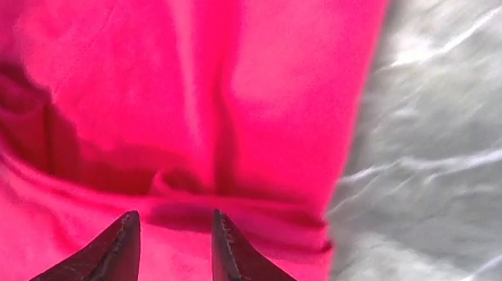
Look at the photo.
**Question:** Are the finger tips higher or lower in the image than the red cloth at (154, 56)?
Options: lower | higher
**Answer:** lower

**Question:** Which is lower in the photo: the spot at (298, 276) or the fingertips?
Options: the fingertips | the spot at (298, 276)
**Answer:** the spot at (298, 276)

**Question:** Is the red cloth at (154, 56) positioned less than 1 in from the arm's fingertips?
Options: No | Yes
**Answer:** No

